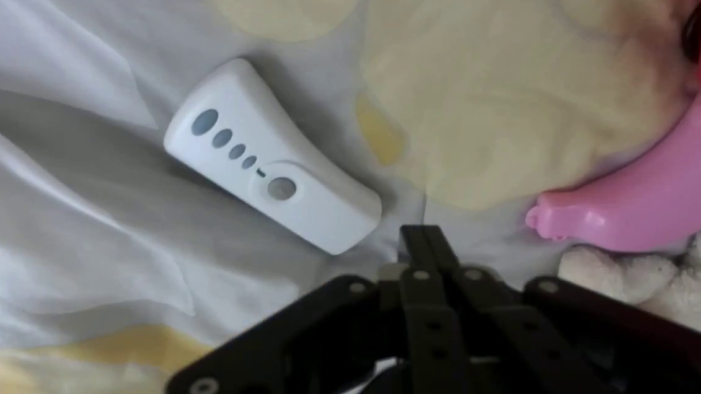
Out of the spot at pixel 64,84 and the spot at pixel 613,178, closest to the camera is the spot at pixel 64,84.
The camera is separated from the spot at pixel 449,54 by 9 inches.
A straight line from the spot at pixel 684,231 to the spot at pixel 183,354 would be 13 inches long.
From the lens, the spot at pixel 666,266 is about 13 inches away.
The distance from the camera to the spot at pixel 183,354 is 12 inches.
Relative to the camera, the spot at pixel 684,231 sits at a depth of 11 inches.
